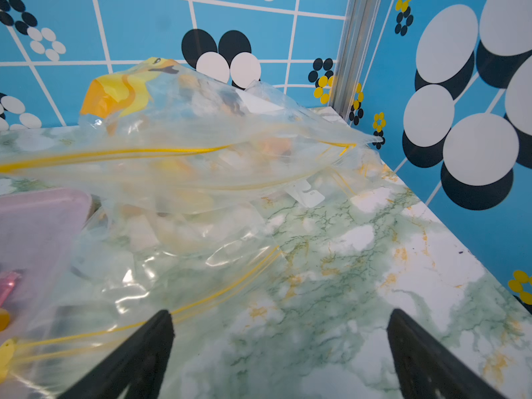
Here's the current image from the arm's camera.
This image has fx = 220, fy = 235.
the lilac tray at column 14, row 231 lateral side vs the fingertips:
Left.
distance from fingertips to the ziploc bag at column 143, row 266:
15 cm.
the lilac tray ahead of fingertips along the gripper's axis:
10 cm.
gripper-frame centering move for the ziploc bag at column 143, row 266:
Left 11 cm / down 5 cm.
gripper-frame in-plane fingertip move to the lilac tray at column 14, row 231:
Left 24 cm / down 3 cm.
